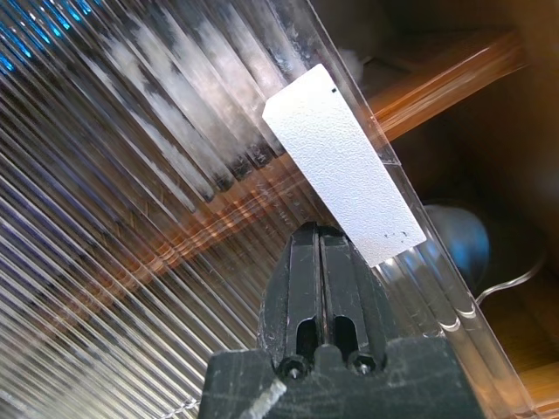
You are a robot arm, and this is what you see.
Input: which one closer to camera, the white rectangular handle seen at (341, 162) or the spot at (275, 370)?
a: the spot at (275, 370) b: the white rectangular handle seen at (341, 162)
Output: a
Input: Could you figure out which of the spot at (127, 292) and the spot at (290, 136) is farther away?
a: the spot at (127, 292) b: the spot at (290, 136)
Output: a
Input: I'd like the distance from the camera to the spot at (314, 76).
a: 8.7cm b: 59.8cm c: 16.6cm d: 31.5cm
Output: a
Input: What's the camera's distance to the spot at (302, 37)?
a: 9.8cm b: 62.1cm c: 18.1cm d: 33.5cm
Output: a
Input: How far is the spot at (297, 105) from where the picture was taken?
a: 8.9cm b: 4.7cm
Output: a
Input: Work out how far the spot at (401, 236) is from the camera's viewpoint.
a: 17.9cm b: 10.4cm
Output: b
